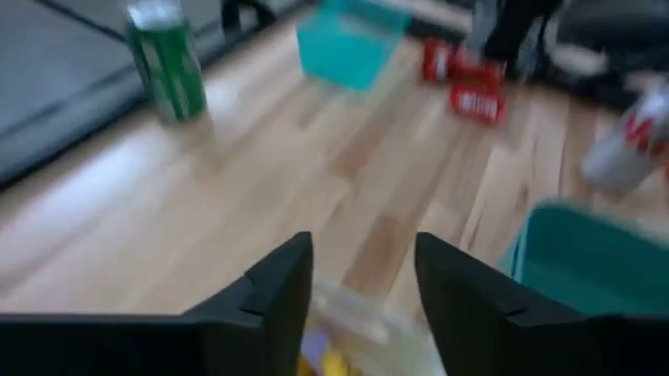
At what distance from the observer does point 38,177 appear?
0.339 metres

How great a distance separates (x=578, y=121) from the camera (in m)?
0.523

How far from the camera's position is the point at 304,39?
471 millimetres

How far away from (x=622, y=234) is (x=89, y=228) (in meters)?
0.477

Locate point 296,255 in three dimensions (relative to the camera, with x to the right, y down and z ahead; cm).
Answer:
(-1.0, 1.6, 8.6)

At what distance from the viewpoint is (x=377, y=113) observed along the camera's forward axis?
475 millimetres

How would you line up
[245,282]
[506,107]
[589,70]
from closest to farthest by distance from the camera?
[245,282] → [506,107] → [589,70]

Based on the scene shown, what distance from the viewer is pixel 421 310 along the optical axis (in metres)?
0.302

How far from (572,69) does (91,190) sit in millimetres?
736

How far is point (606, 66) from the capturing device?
53.2 centimetres

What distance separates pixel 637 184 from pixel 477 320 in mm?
471

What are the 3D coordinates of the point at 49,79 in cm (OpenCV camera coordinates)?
(-149.6, -57.9, 174.5)

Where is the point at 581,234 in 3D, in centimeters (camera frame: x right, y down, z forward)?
(22.1, 3.9, 30.2)

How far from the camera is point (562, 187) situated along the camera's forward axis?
0.424 meters

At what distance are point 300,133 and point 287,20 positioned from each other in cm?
30.6

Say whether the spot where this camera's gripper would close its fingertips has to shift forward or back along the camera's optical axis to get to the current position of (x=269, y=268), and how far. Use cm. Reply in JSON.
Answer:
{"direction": "back", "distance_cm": 3.2}

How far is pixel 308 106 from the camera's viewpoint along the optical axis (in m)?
0.466

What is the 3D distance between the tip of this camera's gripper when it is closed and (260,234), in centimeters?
23.8

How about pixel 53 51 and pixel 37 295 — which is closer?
pixel 37 295

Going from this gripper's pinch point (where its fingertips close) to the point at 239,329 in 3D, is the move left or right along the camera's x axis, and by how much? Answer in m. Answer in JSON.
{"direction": "left", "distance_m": 0.023}

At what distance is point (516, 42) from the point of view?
0.551 m

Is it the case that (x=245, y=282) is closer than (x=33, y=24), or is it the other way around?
(x=245, y=282)

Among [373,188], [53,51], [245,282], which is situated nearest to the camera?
[245,282]

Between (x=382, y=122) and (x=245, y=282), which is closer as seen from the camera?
(x=245, y=282)

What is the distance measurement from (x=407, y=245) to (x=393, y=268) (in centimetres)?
3.1

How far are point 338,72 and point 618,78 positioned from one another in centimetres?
44.0

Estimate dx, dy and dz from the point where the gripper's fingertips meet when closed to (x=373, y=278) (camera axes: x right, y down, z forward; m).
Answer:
(0.024, 0.063, 0.207)
